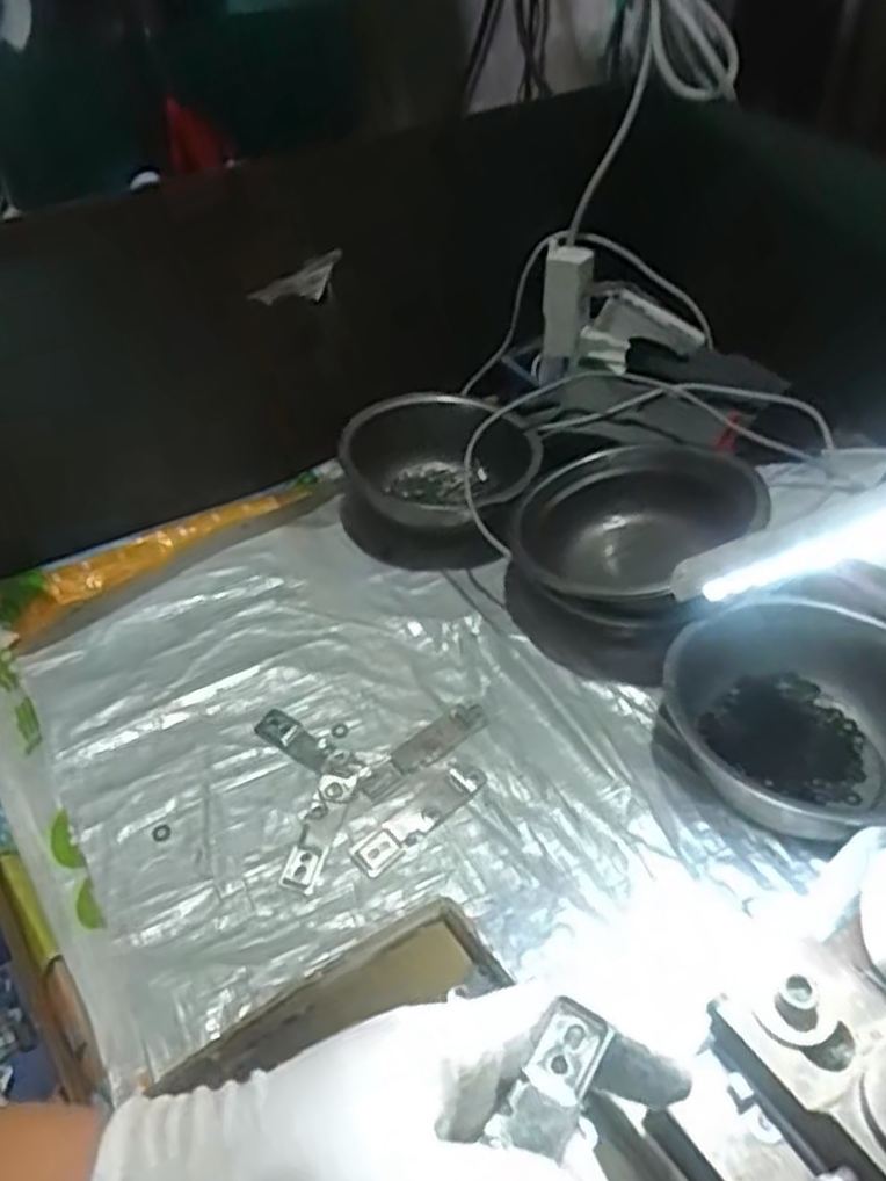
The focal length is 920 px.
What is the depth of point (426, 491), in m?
0.66
